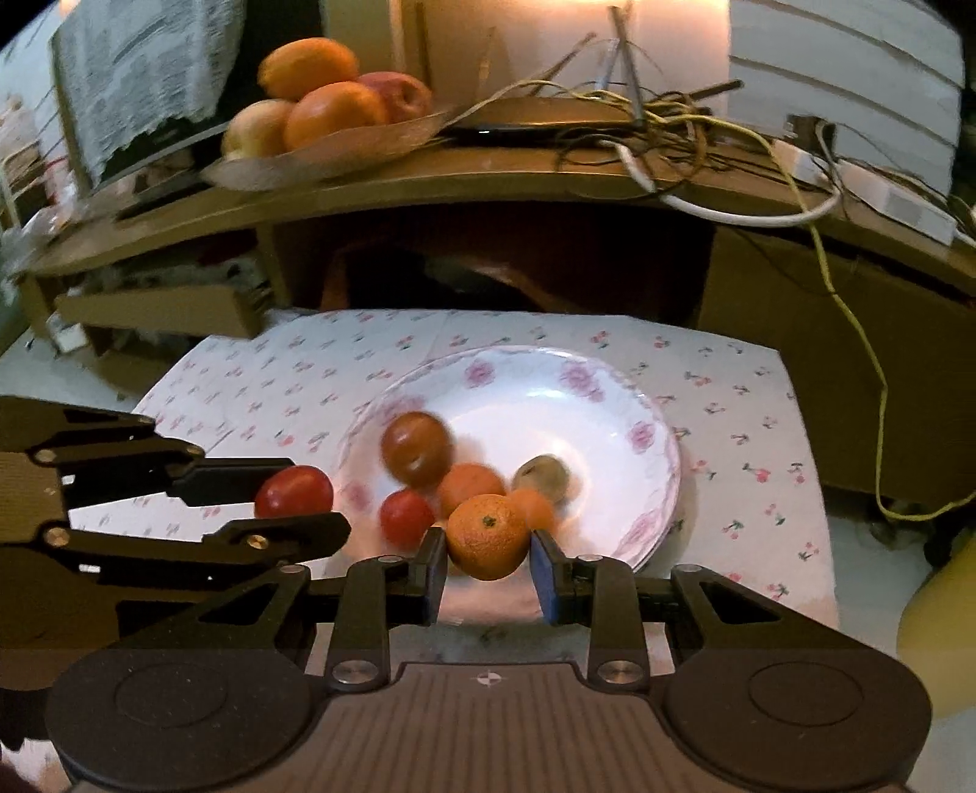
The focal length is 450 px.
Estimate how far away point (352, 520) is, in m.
0.22
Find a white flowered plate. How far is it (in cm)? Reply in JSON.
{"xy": [510, 405], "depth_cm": 28.4}
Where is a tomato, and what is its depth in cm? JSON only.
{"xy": [299, 488], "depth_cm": 16.1}
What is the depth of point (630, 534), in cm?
20.0
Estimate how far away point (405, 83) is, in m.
0.32
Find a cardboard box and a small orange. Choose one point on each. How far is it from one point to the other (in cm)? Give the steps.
Cardboard box: at (767, 296), depth ≈ 28.9 cm
Small orange: at (486, 529), depth ≈ 13.8 cm
Gap in the image plane ≈ 25.1 cm
Depth gap = 28.9 - 13.8 = 15.1 cm
Total distance = sqrt(gap in the image plane^2 + depth gap^2) = sqrt(25.1^2 + 15.1^2) = 29.3 cm
